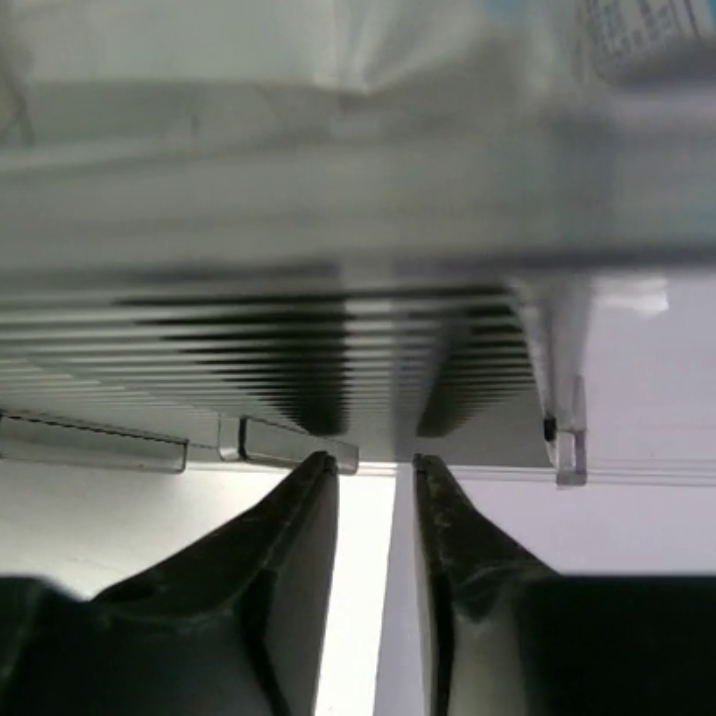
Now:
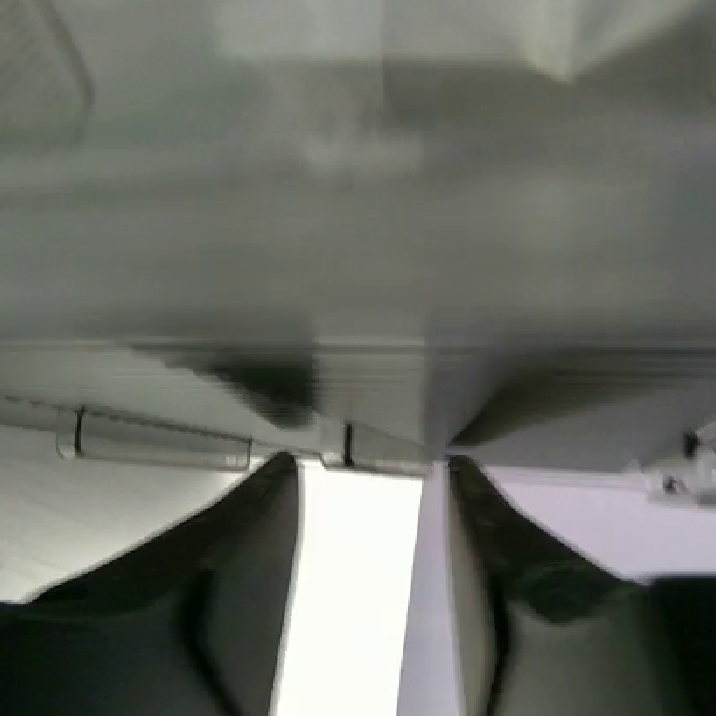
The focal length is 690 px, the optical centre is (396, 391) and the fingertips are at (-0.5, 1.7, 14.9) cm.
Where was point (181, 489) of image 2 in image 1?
[107, 490]
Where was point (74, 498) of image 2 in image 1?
[10, 501]
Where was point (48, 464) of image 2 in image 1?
out of view
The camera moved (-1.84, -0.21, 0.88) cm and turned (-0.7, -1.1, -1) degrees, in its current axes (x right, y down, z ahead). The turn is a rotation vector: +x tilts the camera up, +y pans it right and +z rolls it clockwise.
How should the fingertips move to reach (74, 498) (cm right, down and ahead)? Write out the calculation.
Same point in image 1: (10, 501)
Lens distortion: small
With the camera's turn undone = (10, 501) rotated by (0.7, 1.1, 1) degrees = (26, 485)
Parallax in x = 26 - 74 = -48 px
Pixels from centre = 26 - 396 = -370 px
Depth = (focal length × move right - pixels from centre × move ahead) / parallax = (690 × (-1.84) - (-370) × 0.88) / (-48) = (-1269.6 - (-325.6)) / (-48) = -944 / (-48) = 19.7 cm
Right of the camera = (x - centre x) × depth / focal length = (74 - 396) × 19.7 / 690 = -9.2 cm
Down from the camera = (y - centre y) × depth / focal length = (498 - 391) × 19.7 / 690 = 3.1 cm
From the fingertips = (right, down, depth) - fingertips = (-9.2, 3.1, 19.7) - (-0.5, 1.7, 14.9) = (-8.7, 1.4, 4.8) cm
Is that point where the fingertips would close? no
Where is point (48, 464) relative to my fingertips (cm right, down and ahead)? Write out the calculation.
Same point in image 1: out of view, so can't triangulate
Estimated depth ≈ 18.9 cm
Right of the camera = (x - centre x) × depth / focal length = (48 - 396) × 18.9 / 690 = -9.5 cm
Down from the camera = (y - centre y) × depth / focal length = (464 - 391) × 18.9 / 690 = 2.0 cm
From the fingertips = (right, down, depth) - fingertips = (-9.5, 2.0, 18.9) - (-0.5, 1.7, 14.9) = (-9.0, 0.3, 4.0) cm
Is that point where the fingertips would close? no
